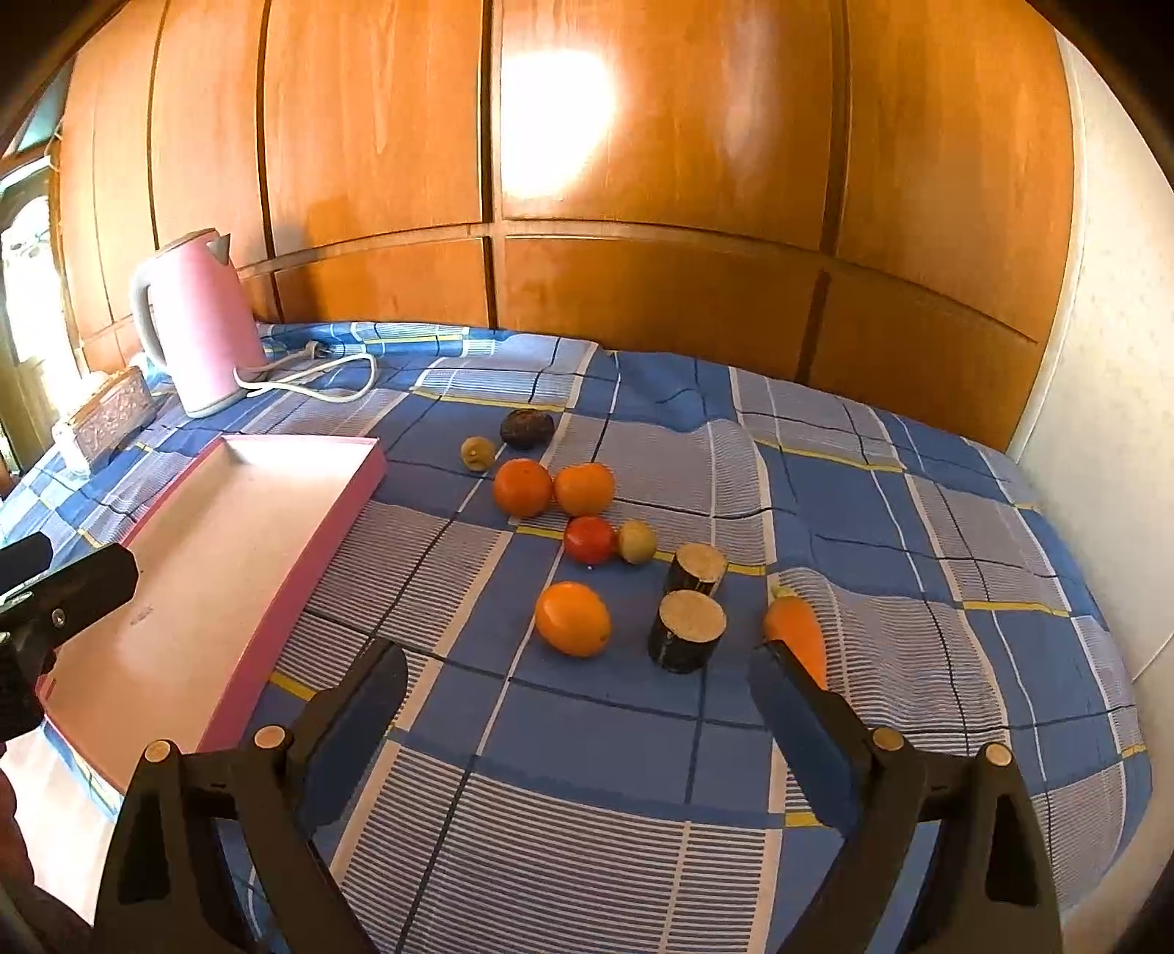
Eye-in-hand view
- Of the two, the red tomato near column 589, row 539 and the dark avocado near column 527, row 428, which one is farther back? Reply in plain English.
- Between the dark avocado near column 527, row 428 and the red tomato near column 589, row 539, the one that lies farther from the camera is the dark avocado.
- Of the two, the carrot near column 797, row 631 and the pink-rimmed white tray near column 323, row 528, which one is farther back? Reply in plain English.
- Between the pink-rimmed white tray near column 323, row 528 and the carrot near column 797, row 631, the one that lies farther from the camera is the pink-rimmed white tray.
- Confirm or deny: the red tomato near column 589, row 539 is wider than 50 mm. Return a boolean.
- False
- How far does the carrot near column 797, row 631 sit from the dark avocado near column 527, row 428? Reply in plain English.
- Between the dark avocado near column 527, row 428 and the carrot near column 797, row 631, the distance is 25.3 cm.
